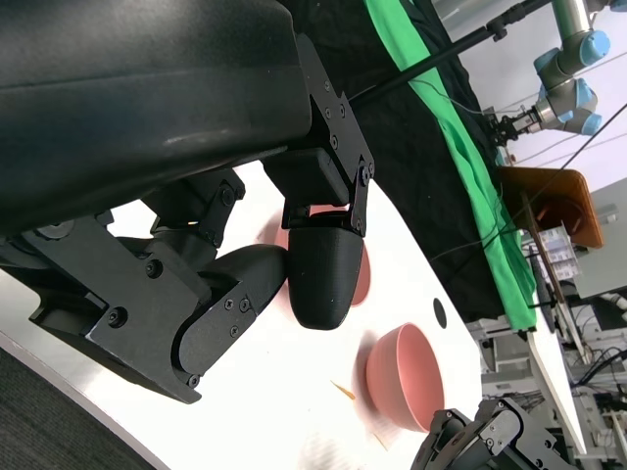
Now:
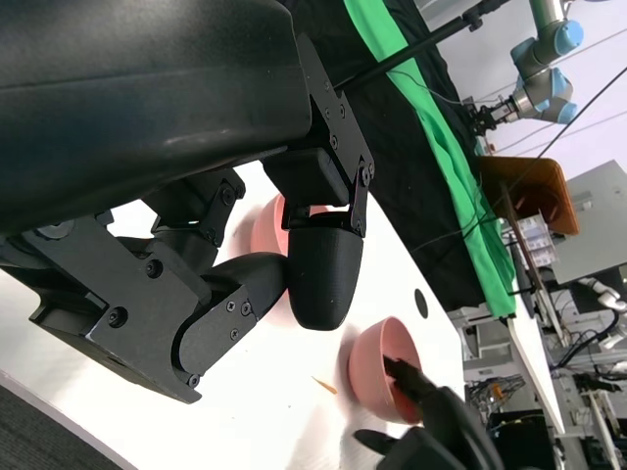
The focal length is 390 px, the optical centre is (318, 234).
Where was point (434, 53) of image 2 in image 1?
[456, 63]
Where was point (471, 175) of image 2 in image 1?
[492, 185]
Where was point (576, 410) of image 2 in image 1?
[597, 431]
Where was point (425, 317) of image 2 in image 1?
[444, 327]
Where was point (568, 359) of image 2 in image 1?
[590, 377]
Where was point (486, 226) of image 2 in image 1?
[506, 237]
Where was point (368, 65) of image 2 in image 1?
[391, 74]
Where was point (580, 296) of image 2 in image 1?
[602, 312]
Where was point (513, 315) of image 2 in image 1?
[533, 329]
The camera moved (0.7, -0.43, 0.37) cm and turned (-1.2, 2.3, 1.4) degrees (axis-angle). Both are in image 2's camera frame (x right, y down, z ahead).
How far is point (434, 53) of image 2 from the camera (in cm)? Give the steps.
Match in image 1: (456, 63)
Lens distortion: small
Corrected for the turn = (456, 63) rotated by (1.2, -2.3, -1.4) degrees = (436, 52)
Parallax in x = 436 − 434 = 2 px, too small to triangulate
Estimated depth ≈ 113.0 cm
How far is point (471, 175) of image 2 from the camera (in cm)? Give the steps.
Match in image 1: (492, 185)
Lens distortion: small
Corrected for the turn = (492, 185) rotated by (1.2, -2.3, -1.4) degrees = (473, 174)
Parallax in x = 473 − 471 = 2 px, too small to triangulate
Estimated depth ≈ 112.5 cm
